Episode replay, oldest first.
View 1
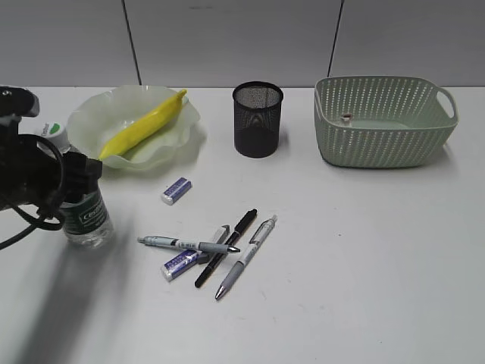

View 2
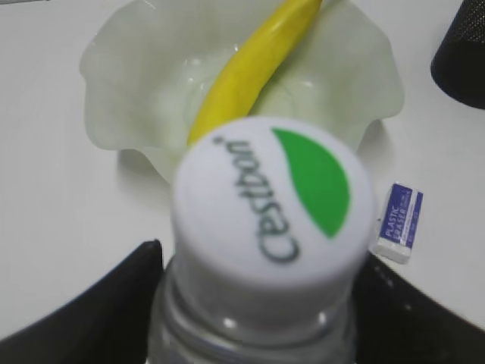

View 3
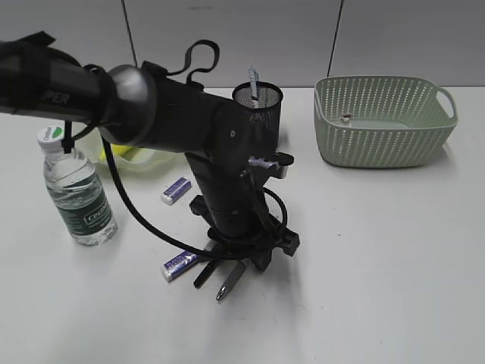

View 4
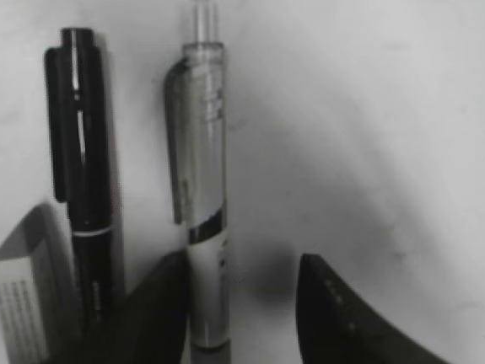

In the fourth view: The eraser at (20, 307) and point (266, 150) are three inches apart.
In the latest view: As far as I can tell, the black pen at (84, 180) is four inches from the camera.
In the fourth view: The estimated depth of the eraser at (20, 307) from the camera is four inches.
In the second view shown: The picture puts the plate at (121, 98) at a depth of ten inches.
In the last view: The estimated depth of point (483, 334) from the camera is six inches.
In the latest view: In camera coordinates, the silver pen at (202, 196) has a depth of four inches.
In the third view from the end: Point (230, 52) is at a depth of thirteen inches.
